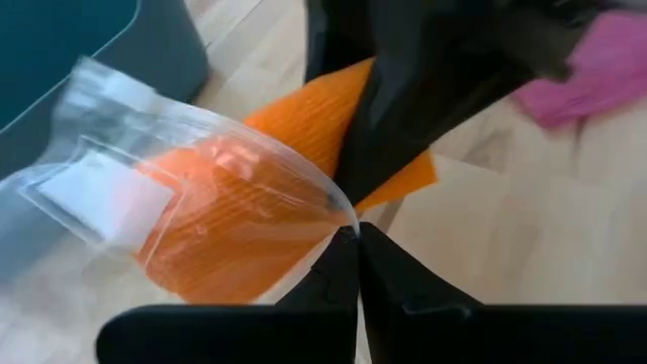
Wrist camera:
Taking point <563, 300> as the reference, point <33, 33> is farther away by 154 mm.
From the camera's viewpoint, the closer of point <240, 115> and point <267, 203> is point <267, 203>.
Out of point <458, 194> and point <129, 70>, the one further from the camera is point <129, 70>.
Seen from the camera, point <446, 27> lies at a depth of 68 mm.
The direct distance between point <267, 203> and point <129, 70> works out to 177 mm.
